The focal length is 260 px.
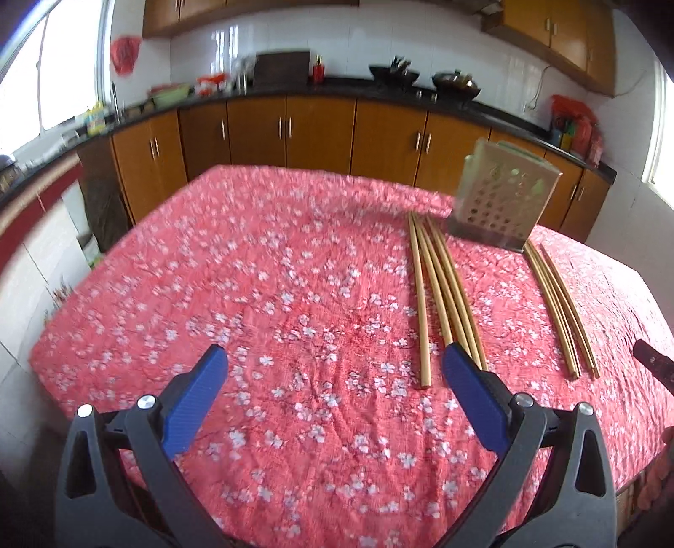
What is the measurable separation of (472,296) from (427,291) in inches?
2.12

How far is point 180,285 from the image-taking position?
0.750ft

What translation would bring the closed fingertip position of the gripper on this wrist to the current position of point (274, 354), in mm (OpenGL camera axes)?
(-47, -26, -57)

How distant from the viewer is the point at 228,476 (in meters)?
0.114

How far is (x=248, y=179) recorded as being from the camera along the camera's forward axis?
16.85 inches

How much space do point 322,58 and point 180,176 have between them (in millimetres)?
1306

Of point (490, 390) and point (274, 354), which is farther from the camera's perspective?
point (274, 354)

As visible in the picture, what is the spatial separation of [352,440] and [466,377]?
0.097 meters

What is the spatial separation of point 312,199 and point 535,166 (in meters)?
0.324

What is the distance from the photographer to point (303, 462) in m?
0.129

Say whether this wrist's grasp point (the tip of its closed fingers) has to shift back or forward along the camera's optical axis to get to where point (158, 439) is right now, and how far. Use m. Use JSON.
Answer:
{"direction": "back", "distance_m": 0.082}

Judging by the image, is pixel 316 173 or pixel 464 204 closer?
pixel 464 204

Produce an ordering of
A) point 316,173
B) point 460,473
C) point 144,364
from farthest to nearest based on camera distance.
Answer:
point 316,173 > point 144,364 > point 460,473

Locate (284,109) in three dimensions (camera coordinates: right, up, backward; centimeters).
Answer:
(-28.6, 90.9, -119.7)

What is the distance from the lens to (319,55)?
134.6 cm

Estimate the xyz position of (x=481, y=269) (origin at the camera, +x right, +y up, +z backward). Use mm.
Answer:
(180, 7, -286)

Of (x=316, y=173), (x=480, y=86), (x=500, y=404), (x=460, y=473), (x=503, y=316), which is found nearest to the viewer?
(x=500, y=404)

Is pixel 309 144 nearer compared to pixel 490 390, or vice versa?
pixel 490 390

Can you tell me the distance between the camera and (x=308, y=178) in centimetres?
43.5

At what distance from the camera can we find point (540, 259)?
318mm

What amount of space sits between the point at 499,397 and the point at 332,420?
0.118 metres

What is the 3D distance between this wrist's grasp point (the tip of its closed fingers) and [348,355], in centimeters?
6.9

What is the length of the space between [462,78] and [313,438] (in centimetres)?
174.2

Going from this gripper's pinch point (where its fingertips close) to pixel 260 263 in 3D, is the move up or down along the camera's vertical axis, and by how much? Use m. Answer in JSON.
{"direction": "up", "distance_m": 0.047}

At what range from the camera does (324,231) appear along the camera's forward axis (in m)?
0.315

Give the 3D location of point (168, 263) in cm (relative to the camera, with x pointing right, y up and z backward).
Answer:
(-19.1, 1.3, -25.0)

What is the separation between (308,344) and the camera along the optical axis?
0.197m
